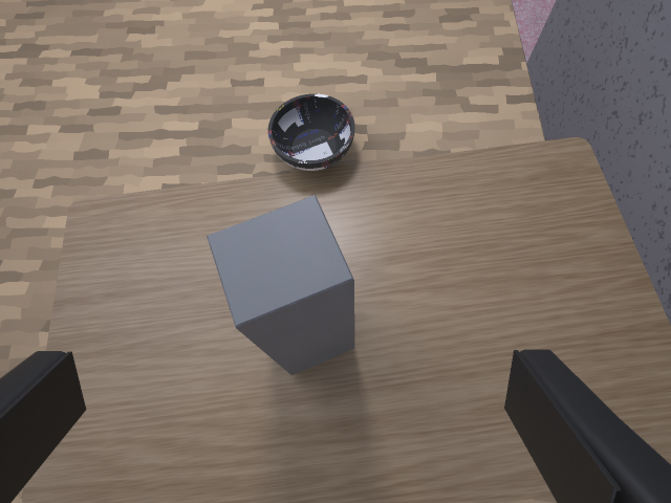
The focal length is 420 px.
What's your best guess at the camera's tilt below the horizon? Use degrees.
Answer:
67
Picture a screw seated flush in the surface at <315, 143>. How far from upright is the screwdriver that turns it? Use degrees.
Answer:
0
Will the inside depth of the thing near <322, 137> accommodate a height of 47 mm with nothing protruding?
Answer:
no
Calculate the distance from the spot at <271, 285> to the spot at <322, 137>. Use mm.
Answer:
285
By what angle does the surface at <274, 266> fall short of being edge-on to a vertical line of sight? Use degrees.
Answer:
90
